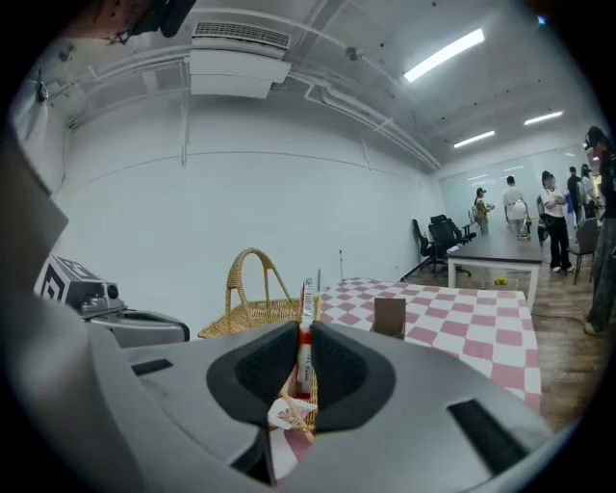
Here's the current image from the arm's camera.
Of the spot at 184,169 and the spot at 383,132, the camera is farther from the spot at 383,132.
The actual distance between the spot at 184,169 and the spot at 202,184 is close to 246 mm.
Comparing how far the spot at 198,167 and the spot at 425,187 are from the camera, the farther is the spot at 425,187.
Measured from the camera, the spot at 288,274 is 1430 mm away.
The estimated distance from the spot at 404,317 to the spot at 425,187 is 4926 mm.
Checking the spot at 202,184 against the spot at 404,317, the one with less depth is the spot at 404,317.
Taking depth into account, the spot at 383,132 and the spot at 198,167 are 2816 mm apart.
